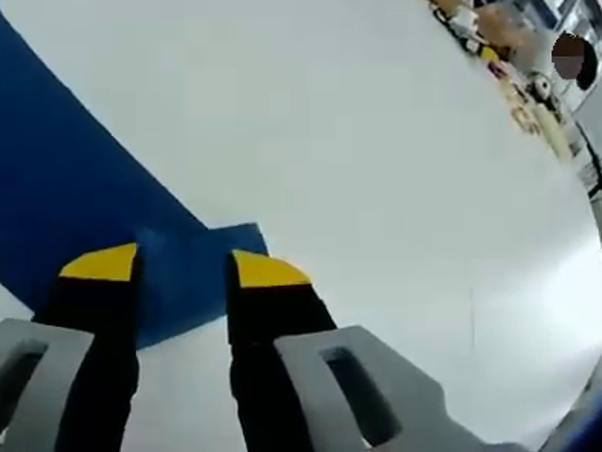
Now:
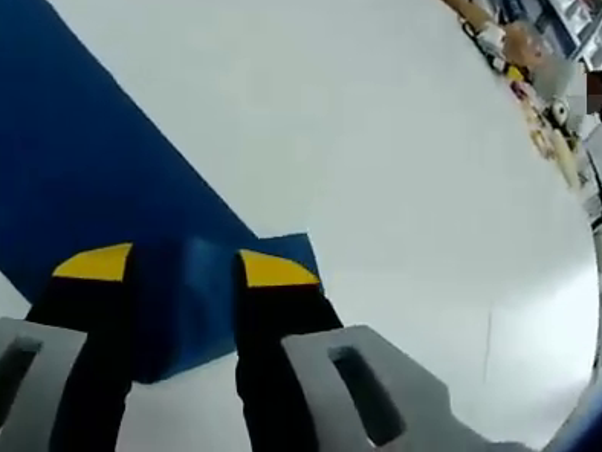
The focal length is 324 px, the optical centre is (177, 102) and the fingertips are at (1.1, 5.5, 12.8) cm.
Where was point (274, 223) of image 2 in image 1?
[227, 217]
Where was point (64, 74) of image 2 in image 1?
[33, 97]
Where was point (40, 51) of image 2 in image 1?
[11, 78]
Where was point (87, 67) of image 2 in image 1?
[58, 94]
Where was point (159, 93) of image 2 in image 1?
[120, 110]
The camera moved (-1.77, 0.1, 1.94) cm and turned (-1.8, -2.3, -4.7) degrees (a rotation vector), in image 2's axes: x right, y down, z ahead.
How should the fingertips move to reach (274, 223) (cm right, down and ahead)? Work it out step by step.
Same point in image 1: (227, 217)
Lens distortion: too large to triangulate
Estimated depth ~ 16.8 cm
Right of the camera ~ 5.4 cm
Down from the camera ~ 6.8 cm
From the fingertips = (right, down, depth) - fingertips = (5.4, 6.8, 16.8) - (1.1, 5.5, 12.8) = (4.3, 1.3, 4.0) cm
Between the fingers? no
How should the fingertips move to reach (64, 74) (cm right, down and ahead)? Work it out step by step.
Same point in image 1: (33, 97)
Lens distortion: too large to triangulate
Estimated depth ~ 19.7 cm
Right of the camera ~ -7.2 cm
Down from the camera ~ -1.8 cm
From the fingertips = (right, down, depth) - fingertips = (-7.2, -1.8, 19.7) - (1.1, 5.5, 12.8) = (-8.3, -7.3, 6.9) cm
Between the fingers? no
